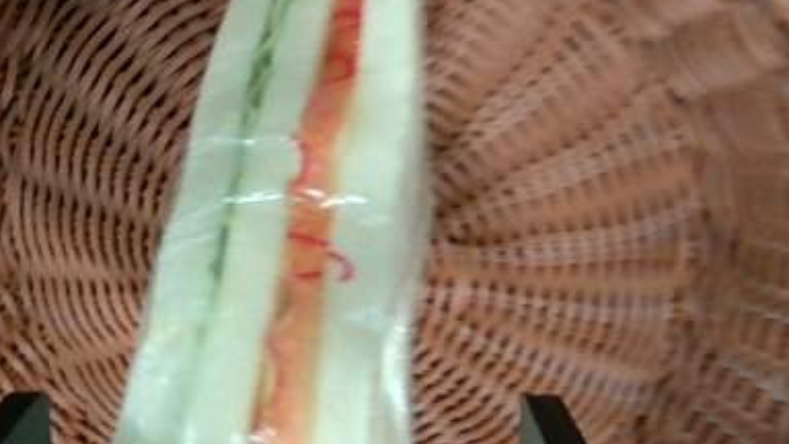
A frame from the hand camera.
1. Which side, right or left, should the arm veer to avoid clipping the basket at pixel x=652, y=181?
left
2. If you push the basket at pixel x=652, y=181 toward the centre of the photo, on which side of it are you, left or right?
right
